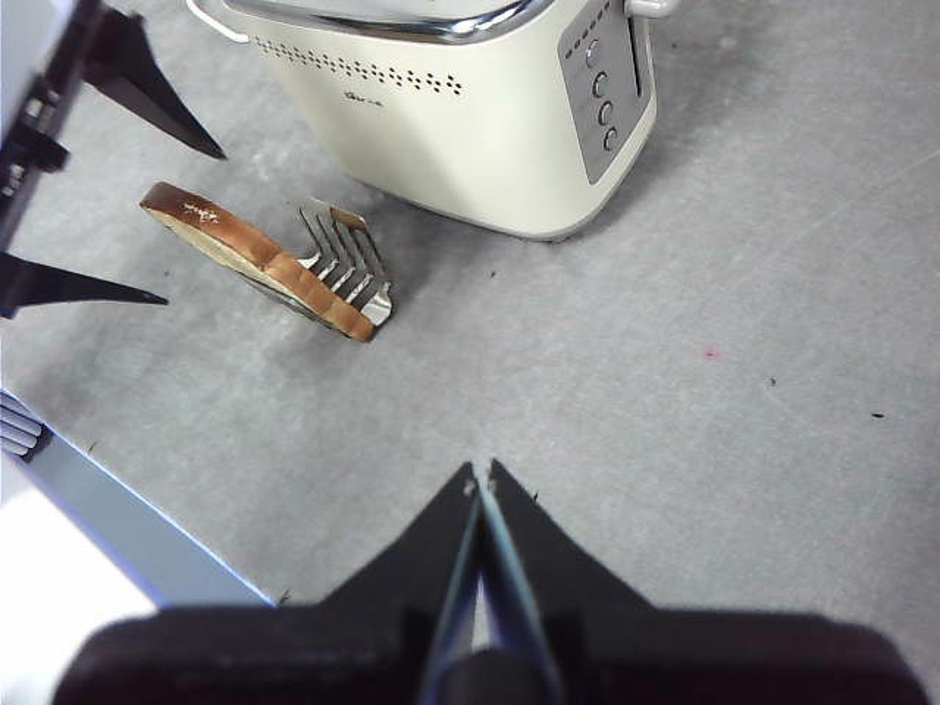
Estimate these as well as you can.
- lateral gap from the jaws to the toaster: 1.0 cm right.
- the bread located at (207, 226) offset from gripper (L/R): 14.8 cm left.
- the bread vertical alignment error from the gripper's centerline, hand camera: 0.4 cm up.
- Gripper-view vertical move to the toaster: Up.
- forward reach from the jaw tips to the bread: 25.6 cm.
